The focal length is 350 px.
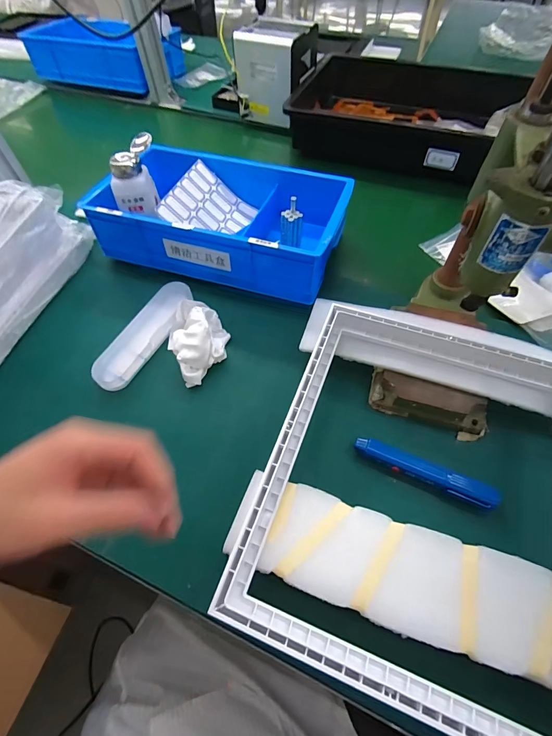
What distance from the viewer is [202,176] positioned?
0.56 metres

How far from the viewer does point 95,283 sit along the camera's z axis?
1.756 ft

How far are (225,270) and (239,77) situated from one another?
0.48m

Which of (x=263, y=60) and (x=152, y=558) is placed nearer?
(x=152, y=558)

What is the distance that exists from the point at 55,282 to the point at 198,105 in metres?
0.58

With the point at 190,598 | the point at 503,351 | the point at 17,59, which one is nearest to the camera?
the point at 190,598

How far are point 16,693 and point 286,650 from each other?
15.99 inches

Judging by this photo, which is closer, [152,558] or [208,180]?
[152,558]

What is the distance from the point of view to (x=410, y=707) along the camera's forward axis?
0.786ft

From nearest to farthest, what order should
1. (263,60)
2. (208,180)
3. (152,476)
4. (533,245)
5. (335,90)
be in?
(152,476) < (533,245) < (208,180) < (263,60) < (335,90)

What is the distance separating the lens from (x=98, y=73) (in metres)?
0.83

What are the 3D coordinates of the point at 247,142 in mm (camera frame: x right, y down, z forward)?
(-65, -518, 811)

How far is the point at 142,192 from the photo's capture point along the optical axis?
1.617 feet

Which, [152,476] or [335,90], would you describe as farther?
[335,90]

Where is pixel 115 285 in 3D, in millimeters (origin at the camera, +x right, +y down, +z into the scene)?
(-245, -126, 540)

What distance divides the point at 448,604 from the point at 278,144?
32.74 inches

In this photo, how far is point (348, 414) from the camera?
1.370ft

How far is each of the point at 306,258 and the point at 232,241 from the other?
10.3 cm

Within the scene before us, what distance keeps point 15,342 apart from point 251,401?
337 millimetres

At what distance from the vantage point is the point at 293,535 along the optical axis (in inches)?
12.59

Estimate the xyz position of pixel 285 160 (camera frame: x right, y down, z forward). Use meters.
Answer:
(0.020, -0.456, 0.777)

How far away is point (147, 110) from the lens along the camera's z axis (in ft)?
2.83

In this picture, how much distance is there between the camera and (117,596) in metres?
0.71
